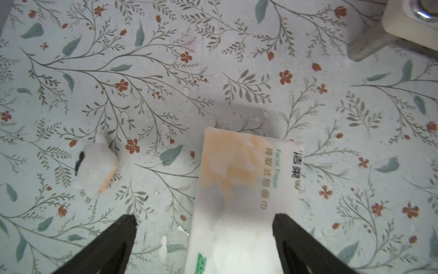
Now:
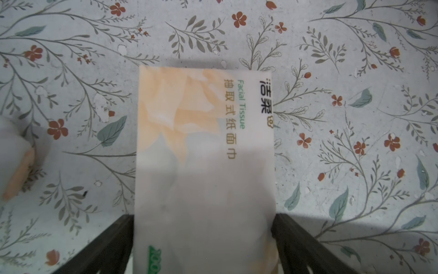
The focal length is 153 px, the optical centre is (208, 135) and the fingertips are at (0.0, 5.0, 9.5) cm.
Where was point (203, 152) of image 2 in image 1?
[243, 199]
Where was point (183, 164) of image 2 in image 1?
[228, 205]
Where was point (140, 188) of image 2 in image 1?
[197, 214]
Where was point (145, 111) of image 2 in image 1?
[207, 162]
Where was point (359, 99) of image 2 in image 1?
[385, 165]
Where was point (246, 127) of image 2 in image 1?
[278, 187]
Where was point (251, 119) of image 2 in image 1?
[282, 182]
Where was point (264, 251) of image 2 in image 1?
out of view
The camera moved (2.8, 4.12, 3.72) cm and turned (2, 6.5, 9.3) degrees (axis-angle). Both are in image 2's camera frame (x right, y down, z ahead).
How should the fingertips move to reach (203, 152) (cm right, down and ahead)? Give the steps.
Match in image 1: (243, 199)
Lens distortion: small, but non-square pixels can throw off triangulation
Depth ≈ 9.5 cm
Right of the camera = (x - centre x) × depth / focal length = (203 - 208) × 9.5 / 153 = -0.3 cm
Down from the camera = (y - centre y) × depth / focal length = (152 - 135) × 9.5 / 153 = 1.1 cm
From the fingertips = (right, down, depth) - fingertips = (-0.3, 1.1, 9.5) - (0.0, 5.0, 9.5) = (-0.3, -3.9, 0.0) cm
Between the fingers? no
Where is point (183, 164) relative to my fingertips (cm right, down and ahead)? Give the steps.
Match in image 1: (228, 205)
Lens distortion: small, but non-square pixels can throw off triangulation
Depth ≈ 9.3 cm
Right of the camera = (x - centre x) × depth / focal length = (183 - 208) × 9.3 / 153 = -1.5 cm
Down from the camera = (y - centre y) × depth / focal length = (164 - 135) × 9.3 / 153 = 1.8 cm
From the fingertips = (right, down, depth) - fingertips = (-1.5, 1.8, 9.3) - (0.0, 5.0, 9.5) = (-1.5, -3.2, -0.2) cm
Between the fingers? no
